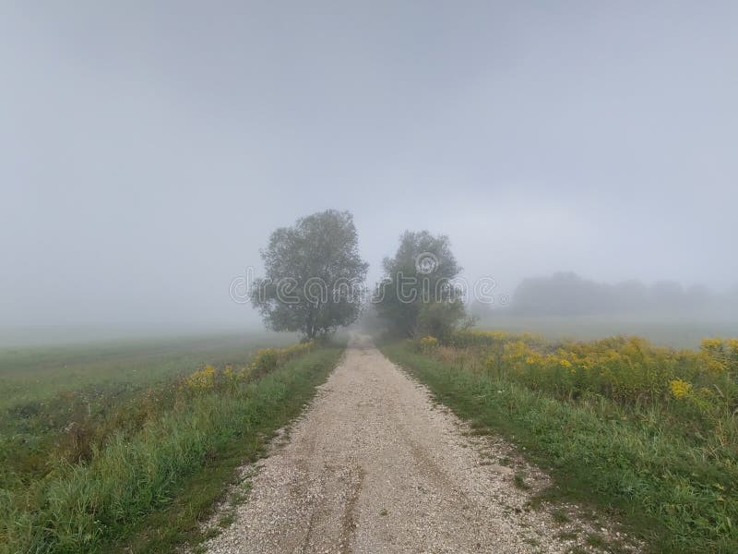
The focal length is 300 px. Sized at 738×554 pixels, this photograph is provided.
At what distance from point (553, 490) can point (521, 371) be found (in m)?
7.10

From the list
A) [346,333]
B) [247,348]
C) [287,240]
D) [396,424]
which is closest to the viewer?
[396,424]

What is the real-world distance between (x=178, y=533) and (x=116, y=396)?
14597mm

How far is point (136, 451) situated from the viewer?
5.78 m

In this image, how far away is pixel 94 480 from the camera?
5.16 m

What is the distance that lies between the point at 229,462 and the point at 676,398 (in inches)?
414

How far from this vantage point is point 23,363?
1078 inches

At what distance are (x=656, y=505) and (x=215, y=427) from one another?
27.6 ft

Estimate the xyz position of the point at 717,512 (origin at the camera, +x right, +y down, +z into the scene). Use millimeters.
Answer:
(4491, 3040, 3928)

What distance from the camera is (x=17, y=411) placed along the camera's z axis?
491 inches

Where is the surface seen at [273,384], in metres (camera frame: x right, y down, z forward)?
(-3.70, 4.17, 11.81)

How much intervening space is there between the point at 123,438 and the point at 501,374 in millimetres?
12074

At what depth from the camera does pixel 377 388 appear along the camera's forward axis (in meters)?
12.5

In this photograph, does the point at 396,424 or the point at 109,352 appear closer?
the point at 396,424

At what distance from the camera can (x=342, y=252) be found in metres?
34.3

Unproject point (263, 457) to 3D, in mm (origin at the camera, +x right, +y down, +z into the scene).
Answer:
(-2178, 3720, 6281)

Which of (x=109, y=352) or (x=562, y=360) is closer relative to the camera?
(x=562, y=360)

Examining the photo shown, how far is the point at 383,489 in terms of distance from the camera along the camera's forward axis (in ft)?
16.1

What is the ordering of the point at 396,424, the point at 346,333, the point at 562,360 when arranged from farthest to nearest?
the point at 346,333
the point at 562,360
the point at 396,424

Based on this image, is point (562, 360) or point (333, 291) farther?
point (333, 291)

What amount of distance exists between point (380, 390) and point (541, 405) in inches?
227

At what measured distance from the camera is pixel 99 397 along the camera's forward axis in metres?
14.2

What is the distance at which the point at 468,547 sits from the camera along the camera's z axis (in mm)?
3592
